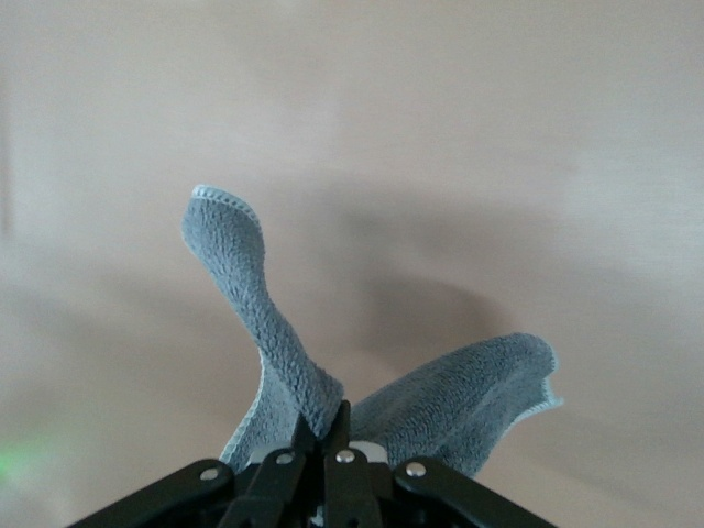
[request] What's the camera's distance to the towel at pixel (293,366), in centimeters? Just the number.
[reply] 15.0
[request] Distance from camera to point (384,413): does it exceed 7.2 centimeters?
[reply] Yes
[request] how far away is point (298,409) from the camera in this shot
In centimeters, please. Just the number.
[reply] 14.8
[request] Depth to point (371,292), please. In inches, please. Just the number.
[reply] 15.2
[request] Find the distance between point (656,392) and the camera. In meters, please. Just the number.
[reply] 0.301
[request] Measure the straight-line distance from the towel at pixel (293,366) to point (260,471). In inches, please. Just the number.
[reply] 1.7
